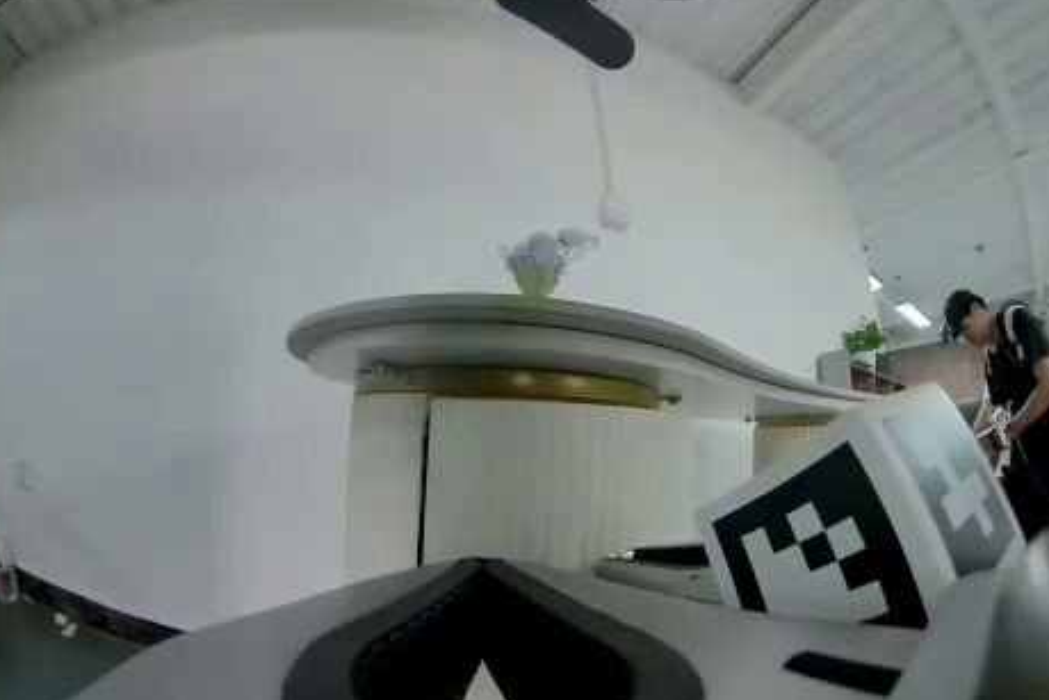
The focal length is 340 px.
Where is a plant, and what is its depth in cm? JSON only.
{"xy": [534, 261], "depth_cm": 62.6}
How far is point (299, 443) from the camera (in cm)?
72.8
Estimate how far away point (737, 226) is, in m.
1.078
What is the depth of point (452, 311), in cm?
20.6
